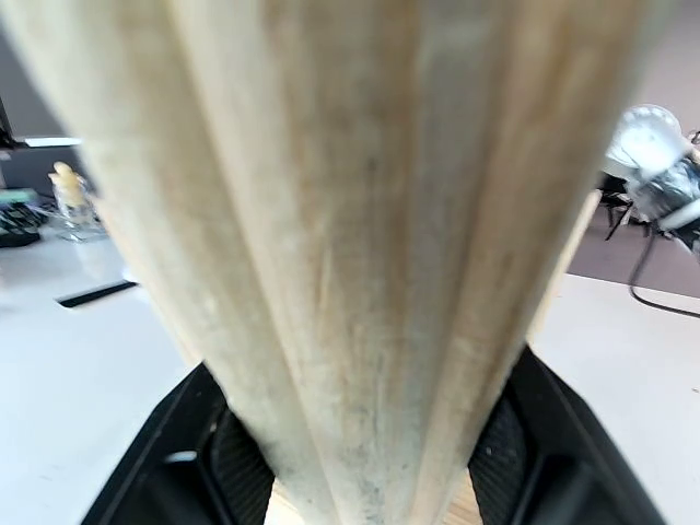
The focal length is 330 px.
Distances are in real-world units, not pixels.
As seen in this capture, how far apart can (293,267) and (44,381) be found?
0.503 metres

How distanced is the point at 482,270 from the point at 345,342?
0.076ft

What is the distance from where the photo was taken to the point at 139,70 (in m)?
0.037

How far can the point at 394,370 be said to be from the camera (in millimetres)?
54

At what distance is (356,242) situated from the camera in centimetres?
4.3

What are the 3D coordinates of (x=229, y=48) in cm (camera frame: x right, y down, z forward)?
(-1.4, -2.5, 3.5)

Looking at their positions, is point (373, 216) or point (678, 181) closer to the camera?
point (373, 216)

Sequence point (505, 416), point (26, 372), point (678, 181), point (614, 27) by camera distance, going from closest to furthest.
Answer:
1. point (614, 27)
2. point (505, 416)
3. point (678, 181)
4. point (26, 372)

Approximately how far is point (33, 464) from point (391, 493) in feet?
1.229

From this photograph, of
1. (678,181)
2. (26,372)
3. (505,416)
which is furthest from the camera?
(26,372)

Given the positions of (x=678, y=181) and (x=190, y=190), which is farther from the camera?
(x=678, y=181)

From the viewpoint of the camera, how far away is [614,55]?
0.036 meters

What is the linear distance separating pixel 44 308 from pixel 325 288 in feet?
2.340

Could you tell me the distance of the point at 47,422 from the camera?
324 millimetres

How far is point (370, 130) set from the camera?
3.8cm

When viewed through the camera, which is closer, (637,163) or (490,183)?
(490,183)

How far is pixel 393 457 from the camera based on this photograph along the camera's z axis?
0.212 ft

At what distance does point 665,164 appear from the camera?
29.9cm

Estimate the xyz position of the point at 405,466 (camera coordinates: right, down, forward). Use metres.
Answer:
(0.009, 0.036, 0.066)

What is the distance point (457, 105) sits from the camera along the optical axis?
0.123ft

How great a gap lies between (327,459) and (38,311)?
2.296ft

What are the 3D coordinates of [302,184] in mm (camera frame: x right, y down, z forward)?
(-7, -12, 40)
